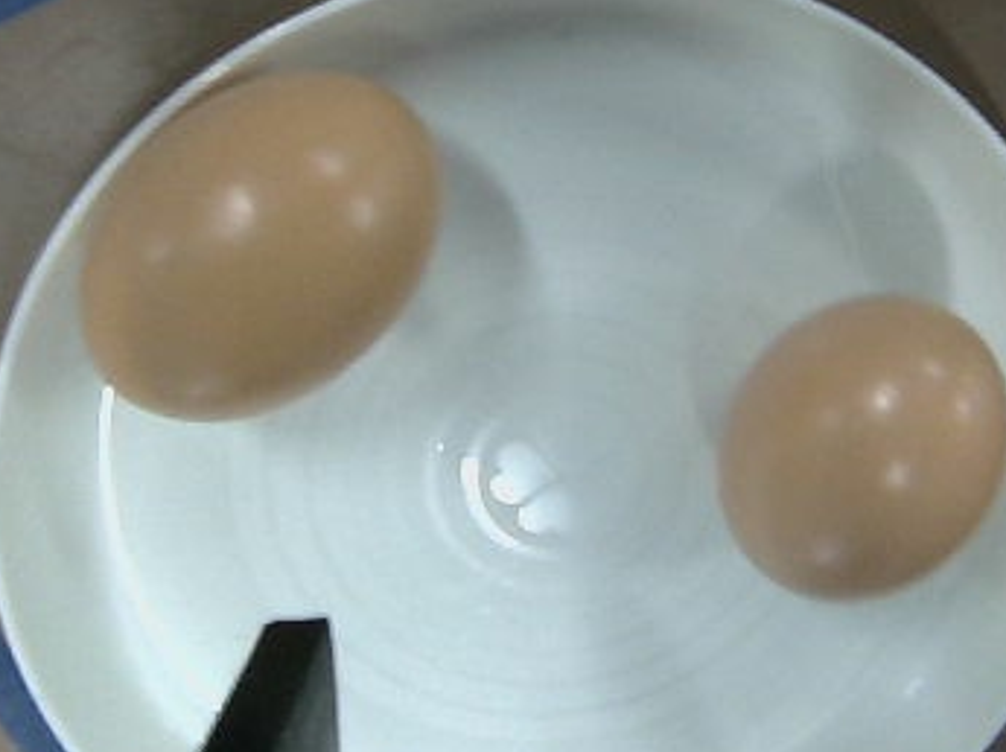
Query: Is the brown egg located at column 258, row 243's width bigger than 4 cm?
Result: yep
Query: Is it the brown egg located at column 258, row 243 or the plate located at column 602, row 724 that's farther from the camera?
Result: The plate, I'd say.
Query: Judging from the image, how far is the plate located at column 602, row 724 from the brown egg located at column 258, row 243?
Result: About 12.6 cm, straight-line.
